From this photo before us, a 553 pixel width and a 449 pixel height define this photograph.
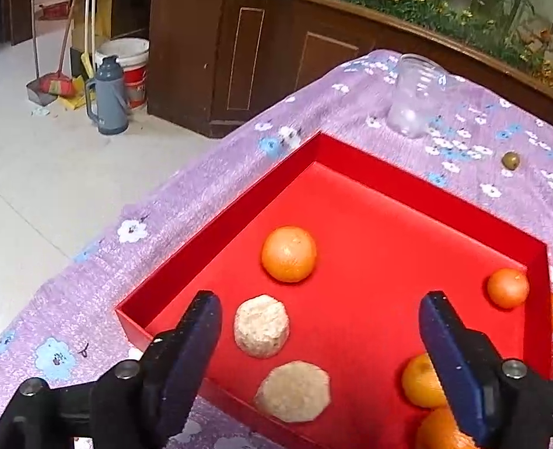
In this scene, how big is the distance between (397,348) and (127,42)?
1957mm

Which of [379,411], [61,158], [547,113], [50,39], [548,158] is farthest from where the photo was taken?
[50,39]

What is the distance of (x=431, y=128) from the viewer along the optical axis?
0.438 meters

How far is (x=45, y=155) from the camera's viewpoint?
139.7 centimetres

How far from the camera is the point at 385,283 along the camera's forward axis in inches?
9.44

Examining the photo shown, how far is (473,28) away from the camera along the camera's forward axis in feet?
3.462

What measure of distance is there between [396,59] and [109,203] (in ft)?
3.683

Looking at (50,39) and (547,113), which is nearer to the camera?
(547,113)

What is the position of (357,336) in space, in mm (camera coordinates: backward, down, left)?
(-207, 68, -48)

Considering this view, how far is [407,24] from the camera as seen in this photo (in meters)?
1.100

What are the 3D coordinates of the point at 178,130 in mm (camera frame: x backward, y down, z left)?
(-1665, -446, 487)

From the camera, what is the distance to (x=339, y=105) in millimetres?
421

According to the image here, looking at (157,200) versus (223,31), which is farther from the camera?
(223,31)

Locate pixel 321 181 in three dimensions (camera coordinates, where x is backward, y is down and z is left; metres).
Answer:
(-0.311, -0.037, -0.039)

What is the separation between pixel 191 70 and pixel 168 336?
5.206 ft

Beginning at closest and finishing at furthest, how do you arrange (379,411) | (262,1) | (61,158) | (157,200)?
(379,411) < (157,200) < (262,1) < (61,158)

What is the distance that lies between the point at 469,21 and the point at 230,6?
938 mm

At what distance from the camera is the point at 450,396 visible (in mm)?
79

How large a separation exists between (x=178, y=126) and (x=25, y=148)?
2.648 ft

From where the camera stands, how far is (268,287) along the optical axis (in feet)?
0.735

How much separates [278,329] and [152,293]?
0.070 meters

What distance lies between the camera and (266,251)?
0.713 ft

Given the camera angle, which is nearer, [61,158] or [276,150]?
[276,150]
